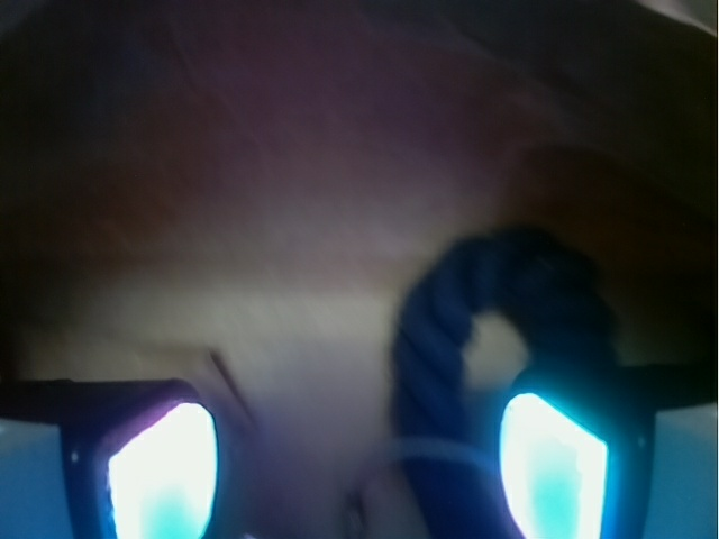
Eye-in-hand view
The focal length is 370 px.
What's the distance to pixel column 220, row 227 from the camera position?
[A] 0.052 m
[B] 0.103 m

[B] 0.103 m

How far off is pixel column 220, row 227 from pixel column 216, row 279?

0.015 m

Report the depth value at pixel column 216, row 279.
[A] 0.182 m
[B] 0.323 m
[C] 0.103 m

[C] 0.103 m

